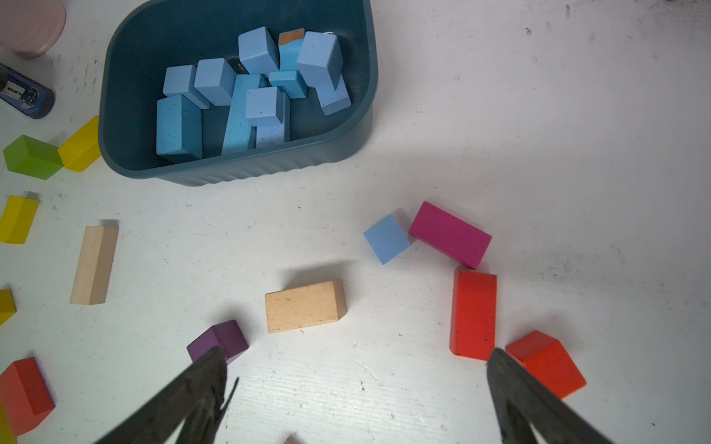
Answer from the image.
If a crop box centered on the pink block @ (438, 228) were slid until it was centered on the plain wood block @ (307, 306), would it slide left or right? Left
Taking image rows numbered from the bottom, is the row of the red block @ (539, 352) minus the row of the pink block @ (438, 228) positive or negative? Negative
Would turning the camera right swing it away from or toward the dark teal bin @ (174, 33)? Away from
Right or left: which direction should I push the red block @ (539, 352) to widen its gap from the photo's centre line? Right
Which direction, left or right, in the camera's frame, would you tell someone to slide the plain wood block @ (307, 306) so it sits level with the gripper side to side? Right
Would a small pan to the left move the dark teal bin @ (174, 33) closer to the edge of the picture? No
